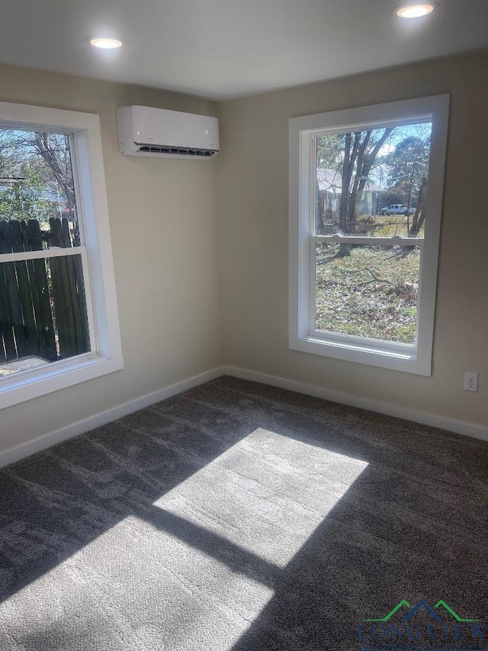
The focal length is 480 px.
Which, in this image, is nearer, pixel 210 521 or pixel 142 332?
pixel 210 521

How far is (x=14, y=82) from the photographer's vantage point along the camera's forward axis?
8.79 ft

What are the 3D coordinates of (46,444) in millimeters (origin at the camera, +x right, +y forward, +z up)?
(-1277, 3113, -771)

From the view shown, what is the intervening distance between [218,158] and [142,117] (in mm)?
903

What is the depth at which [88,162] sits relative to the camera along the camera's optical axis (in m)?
3.09

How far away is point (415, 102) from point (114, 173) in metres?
1.97

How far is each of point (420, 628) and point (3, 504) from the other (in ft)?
6.81

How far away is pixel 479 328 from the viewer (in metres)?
2.95

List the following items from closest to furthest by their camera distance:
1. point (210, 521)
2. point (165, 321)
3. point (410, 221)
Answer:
point (210, 521), point (410, 221), point (165, 321)

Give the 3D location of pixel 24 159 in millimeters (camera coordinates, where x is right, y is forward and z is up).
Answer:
(-1327, 2908, 1001)

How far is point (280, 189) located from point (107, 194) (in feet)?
4.19

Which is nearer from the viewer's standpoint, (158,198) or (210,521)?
(210,521)

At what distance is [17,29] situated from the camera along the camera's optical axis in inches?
81.1

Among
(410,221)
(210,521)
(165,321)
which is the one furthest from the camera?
(165,321)

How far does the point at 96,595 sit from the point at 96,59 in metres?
2.60

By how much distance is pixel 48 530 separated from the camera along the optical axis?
234 cm

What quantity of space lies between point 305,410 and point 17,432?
196cm

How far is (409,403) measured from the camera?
3357 millimetres

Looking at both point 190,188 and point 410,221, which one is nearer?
point 410,221

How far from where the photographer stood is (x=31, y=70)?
2.74m

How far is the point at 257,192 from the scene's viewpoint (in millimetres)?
3775

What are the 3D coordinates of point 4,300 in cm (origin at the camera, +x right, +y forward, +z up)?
(-144, 290, 15)

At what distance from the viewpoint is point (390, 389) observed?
3.43 meters
